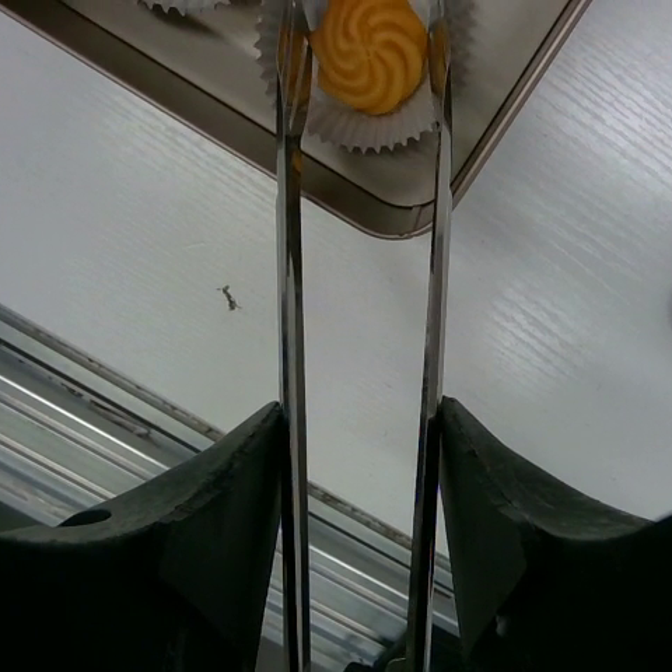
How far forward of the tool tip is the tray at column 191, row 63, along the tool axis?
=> 5.5 in.
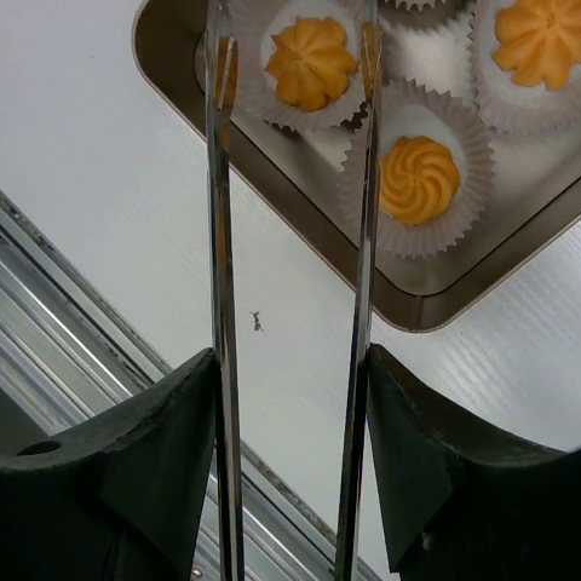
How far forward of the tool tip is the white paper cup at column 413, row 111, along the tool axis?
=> 5.0 in.
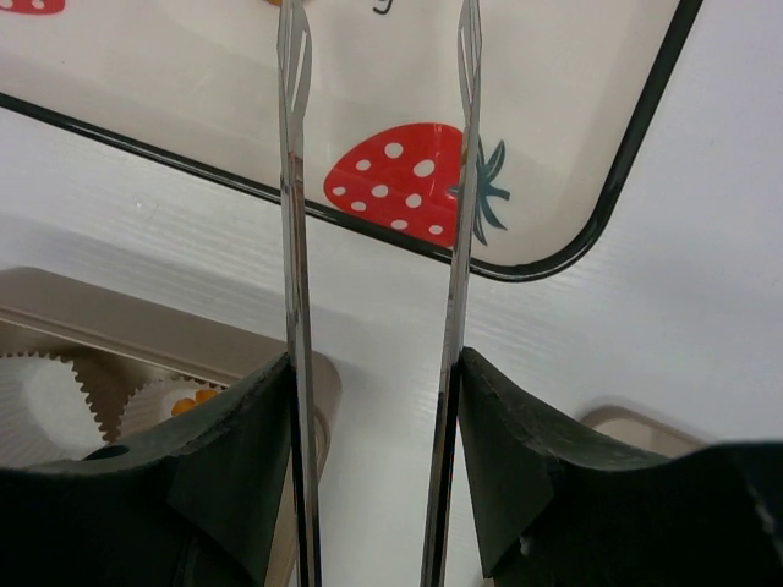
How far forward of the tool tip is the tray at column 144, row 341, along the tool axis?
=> 1.3 in.
